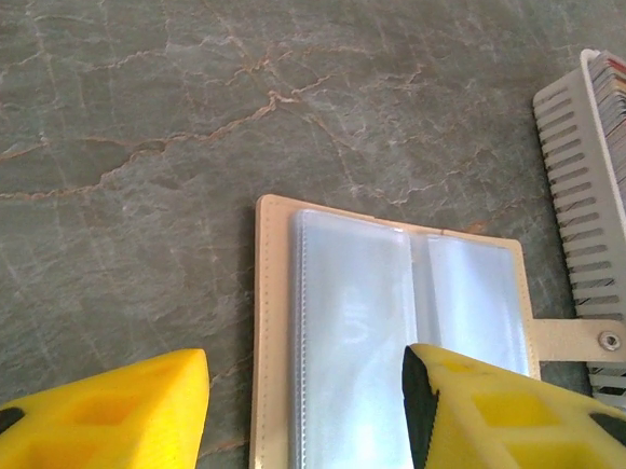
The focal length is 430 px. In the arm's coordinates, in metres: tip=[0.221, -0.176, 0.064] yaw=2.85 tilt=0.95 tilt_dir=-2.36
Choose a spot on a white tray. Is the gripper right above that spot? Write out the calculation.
White tray: at (573, 167)
Going straight down, the gripper lands at: (211, 366)
Offset right in the picture: about 0.218 m
Offset up in the picture: about 0.113 m
Picture right, in the arm's axes = (cos(yaw), sin(yaw)) = (cos(2.85), sin(2.85)) = (-0.958, 0.287)
Picture up, in the arm's axes = (-sin(yaw), cos(yaw)) = (-0.287, -0.958)
Move = offset right * picture right + offset up * picture up = 0.218 * (-0.958, 0.287) + 0.113 * (-0.287, -0.958) = (-0.241, -0.046) m
Goal = tip + move = (0.221, -0.176) + (-0.241, -0.046) = (-0.020, -0.222) m
Distance to move = sqrt((-0.241)^2 + (-0.046)^2) = 0.245 m
Lined up (within 0.02 m)? 0.245 >= 0.02, so no
